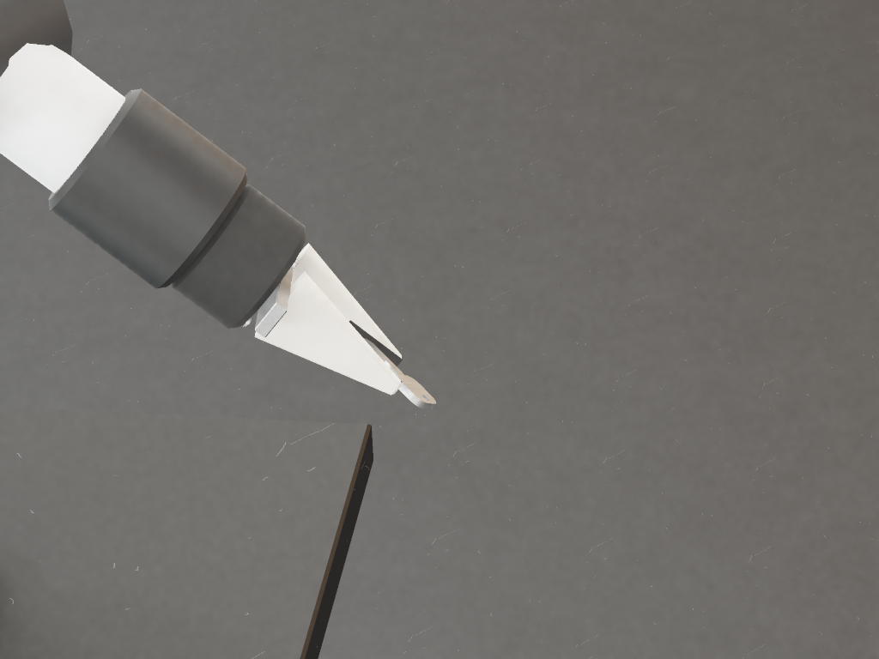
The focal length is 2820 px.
**Question:** Could you estimate how far the key at (408, 383) is from the camera?
**Answer:** Roughly 4.1 ft from the viewpoint.

**Question:** Could you estimate how far pixel (39, 66) is from the camera?
**Answer:** Roughly 3.9 ft from the viewpoint.

**Question:** Could you estimate how far pixel (871, 438) is from the camera?
**Answer:** Roughly 9.5 ft from the viewpoint.

**Question:** Could you estimate how far pixel (770, 445) is from the camera?
**Answer:** Roughly 9.5 ft from the viewpoint.

**Question:** Could you estimate how far pixel (317, 321) is from the camera?
**Answer:** Roughly 4.0 ft from the viewpoint.

**Question:** Could you estimate how far pixel (360, 585) is from the camera?
**Answer:** Roughly 8.9 ft from the viewpoint.

